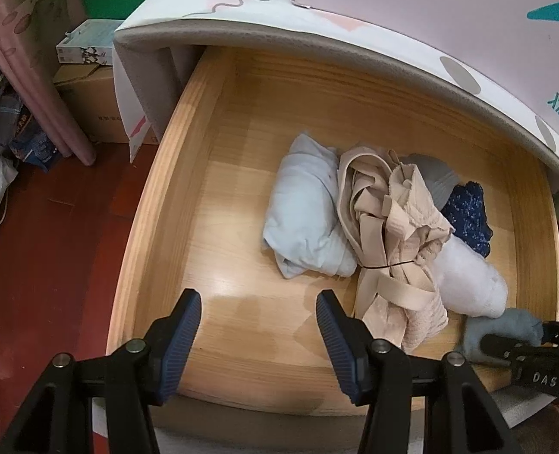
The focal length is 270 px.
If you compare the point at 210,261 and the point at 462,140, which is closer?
the point at 210,261

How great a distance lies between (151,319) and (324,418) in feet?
0.40

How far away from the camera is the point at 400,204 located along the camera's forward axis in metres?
0.14

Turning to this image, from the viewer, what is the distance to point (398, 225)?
136 millimetres

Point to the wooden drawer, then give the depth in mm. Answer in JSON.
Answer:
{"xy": [176, 193], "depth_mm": 165}

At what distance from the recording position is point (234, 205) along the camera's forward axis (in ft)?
0.74

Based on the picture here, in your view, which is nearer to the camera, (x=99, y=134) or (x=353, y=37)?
(x=353, y=37)

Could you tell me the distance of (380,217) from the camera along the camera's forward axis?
166 millimetres

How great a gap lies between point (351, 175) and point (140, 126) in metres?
0.22

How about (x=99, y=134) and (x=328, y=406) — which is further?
(x=99, y=134)

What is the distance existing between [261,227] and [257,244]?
0.02m

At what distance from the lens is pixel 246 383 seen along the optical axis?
12.5 centimetres

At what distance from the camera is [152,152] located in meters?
0.58

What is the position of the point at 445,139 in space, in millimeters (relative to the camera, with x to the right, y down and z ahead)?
(218, -111, 283)

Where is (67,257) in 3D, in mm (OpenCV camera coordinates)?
(-503, 76, 483)

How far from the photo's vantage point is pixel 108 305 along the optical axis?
0.47 m

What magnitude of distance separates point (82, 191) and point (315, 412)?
0.69 m

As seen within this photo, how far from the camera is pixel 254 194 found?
23.1 cm
